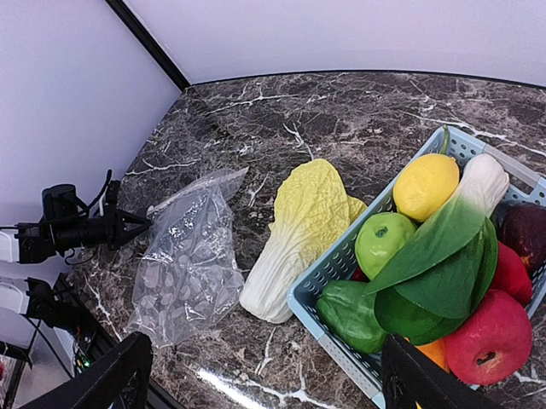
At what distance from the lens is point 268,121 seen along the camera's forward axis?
599mm

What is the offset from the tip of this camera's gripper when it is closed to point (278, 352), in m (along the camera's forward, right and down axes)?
(0.258, 0.017, 0.141)

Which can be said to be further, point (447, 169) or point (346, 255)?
point (346, 255)

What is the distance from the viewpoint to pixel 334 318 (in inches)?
10.91

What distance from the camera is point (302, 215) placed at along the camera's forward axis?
1.092 feet

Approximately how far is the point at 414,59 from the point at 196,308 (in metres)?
0.620

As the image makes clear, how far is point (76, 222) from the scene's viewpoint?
1.581 feet

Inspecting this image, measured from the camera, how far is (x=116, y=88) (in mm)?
740

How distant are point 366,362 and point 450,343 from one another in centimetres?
12.6

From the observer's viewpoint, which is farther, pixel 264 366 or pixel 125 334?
pixel 125 334

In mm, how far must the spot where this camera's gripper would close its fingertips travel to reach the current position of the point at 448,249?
164

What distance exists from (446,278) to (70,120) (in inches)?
33.60

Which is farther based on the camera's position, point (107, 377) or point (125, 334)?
point (125, 334)

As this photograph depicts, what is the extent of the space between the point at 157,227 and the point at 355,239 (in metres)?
0.420

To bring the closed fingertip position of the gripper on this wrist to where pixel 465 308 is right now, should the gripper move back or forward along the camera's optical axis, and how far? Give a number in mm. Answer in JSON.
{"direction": "forward", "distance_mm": 68}

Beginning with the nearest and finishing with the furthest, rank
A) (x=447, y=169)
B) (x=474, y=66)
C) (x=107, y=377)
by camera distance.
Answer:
(x=107, y=377) → (x=447, y=169) → (x=474, y=66)

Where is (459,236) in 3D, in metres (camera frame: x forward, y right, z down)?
(0.192, 0.150, 0.024)

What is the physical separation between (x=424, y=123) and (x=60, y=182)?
2.799 ft

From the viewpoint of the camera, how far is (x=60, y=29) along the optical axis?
552 mm

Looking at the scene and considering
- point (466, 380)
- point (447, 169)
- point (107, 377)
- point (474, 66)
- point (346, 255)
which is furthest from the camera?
point (474, 66)

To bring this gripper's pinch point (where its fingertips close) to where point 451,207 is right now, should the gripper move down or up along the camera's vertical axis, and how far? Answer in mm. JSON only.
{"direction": "up", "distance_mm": 50}

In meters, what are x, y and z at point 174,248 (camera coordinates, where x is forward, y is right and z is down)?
(0.528, -0.171, 0.081)

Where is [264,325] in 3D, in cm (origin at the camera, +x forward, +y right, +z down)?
(38.0, -0.1, 16.5)

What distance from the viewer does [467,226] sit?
19.7 cm

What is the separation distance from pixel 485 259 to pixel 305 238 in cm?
19.2

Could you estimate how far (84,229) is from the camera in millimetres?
488

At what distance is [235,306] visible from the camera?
0.414 meters
